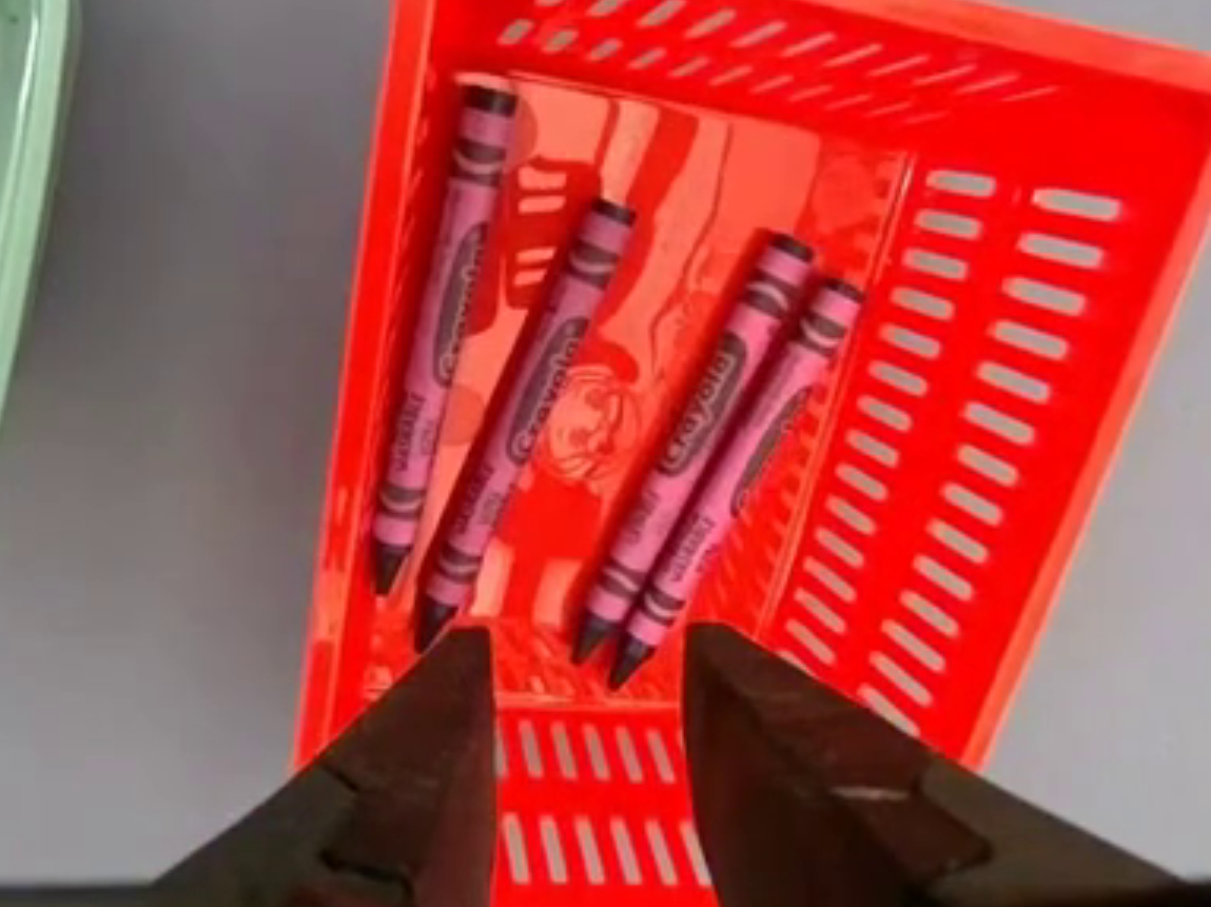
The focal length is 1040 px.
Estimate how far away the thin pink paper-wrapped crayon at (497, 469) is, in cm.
19.4
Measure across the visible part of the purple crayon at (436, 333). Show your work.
Actual size ≈ 8.8 cm
Endpoints: (377, 588), (494, 90)
Apparent size = √((494 - 377)² + (588 - 90)²) = 512 px
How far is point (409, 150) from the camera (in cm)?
11.8
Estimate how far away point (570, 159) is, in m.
0.175
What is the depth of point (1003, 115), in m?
0.154
